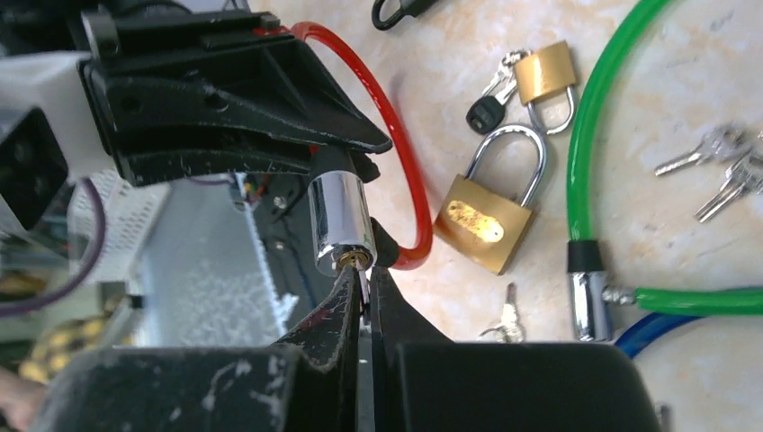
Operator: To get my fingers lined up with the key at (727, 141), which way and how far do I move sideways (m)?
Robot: Approximately 0.184 m to the right.
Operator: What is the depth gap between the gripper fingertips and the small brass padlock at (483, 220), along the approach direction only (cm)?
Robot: Around 9.5 cm to go.
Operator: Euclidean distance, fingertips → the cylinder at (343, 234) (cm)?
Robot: Around 1.8 cm, I'd say.
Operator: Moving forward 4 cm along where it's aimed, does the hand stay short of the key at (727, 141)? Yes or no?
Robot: Yes.
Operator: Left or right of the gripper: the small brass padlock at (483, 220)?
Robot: Right, that's it.
